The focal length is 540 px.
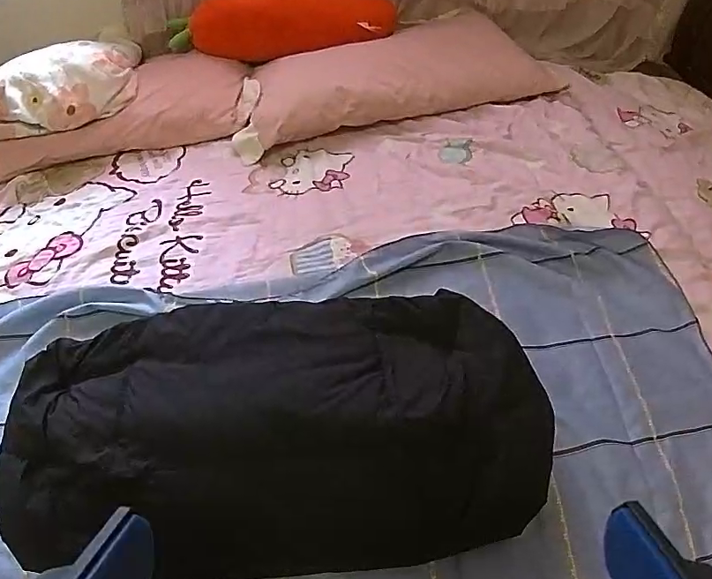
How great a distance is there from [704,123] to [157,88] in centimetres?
127.1

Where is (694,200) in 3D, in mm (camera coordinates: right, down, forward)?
(632, -186, 874)

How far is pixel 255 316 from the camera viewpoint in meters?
0.553

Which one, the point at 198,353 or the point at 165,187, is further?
the point at 165,187

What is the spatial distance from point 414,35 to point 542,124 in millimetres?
374

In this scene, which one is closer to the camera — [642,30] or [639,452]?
[639,452]

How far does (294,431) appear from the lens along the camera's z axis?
1.488ft

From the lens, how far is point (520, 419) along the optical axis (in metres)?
0.482

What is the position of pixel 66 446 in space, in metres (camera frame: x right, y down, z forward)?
(-0.290, 0.147, 0.469)

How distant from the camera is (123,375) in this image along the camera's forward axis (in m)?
0.526

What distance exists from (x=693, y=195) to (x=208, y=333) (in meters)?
0.893

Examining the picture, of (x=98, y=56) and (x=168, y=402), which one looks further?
(x=98, y=56)

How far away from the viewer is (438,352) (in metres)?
0.525

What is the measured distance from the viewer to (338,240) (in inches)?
32.95

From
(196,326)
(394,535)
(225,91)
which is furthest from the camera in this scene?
(225,91)

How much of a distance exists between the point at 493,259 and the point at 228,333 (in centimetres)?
41.6

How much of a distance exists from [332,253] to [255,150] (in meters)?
0.329

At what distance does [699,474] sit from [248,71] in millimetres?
1168

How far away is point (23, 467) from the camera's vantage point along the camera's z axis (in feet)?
1.510

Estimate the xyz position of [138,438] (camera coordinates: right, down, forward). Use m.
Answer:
(-0.205, 0.134, 0.466)

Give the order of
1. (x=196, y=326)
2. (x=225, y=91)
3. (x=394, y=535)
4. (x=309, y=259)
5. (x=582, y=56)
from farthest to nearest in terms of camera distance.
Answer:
1. (x=582, y=56)
2. (x=225, y=91)
3. (x=309, y=259)
4. (x=196, y=326)
5. (x=394, y=535)

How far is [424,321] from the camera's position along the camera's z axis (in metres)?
0.553

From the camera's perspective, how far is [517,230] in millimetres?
795
